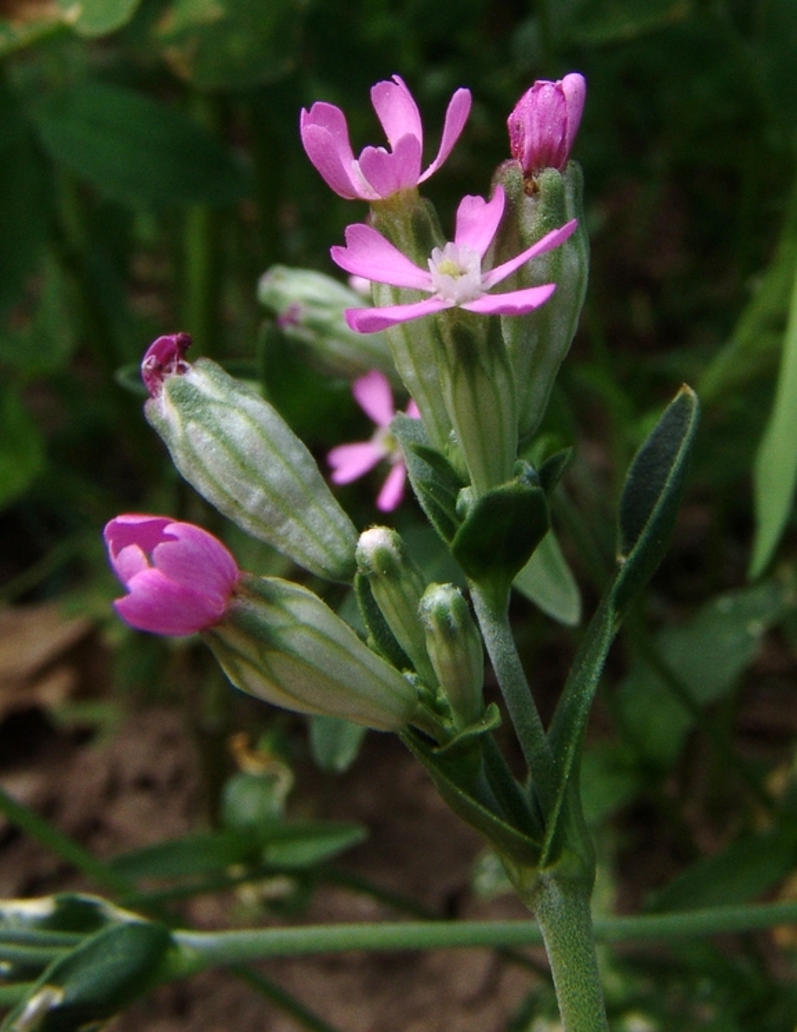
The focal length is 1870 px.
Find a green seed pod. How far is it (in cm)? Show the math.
Pixel: (250, 466)
Edges: (148, 352), (352, 576)
Size in the image = √((352 - 148)² + (576 - 352)²) = 303 px
True size ≈ 1.6 cm
Depth = focal length · true size / size in the image = 1870 · 1.6 / 303 = 9.9 cm
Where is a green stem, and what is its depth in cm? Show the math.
Pixel: (515, 687)
Edges: (479, 587), (546, 806)
Size in the image = √((546 - 479)² + (806 - 587)²) = 229 px
True size ≈ 1.2 cm
Depth = focal length · true size / size in the image = 1870 · 1.2 / 229 = 9.8 cm
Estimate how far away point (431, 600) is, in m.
0.095
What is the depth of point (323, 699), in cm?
9.5
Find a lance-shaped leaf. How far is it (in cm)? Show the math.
Pixel: (633, 574)
Edges: (542, 860), (687, 387)
Size in the image = √((687 - 542)² + (860 - 387)²) = 495 px
True size ≈ 2.6 cm
Depth = focal length · true size / size in the image = 1870 · 2.6 / 495 = 9.8 cm
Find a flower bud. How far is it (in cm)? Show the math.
Pixel: (550, 267)
Edges: (525, 438), (547, 170)
Size in the image = √((547 - 525)² + (438 - 170)²) = 269 px
True size ≈ 1.4 cm
Depth = focal length · true size / size in the image = 1870 · 1.4 / 269 = 9.7 cm
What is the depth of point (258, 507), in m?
0.100
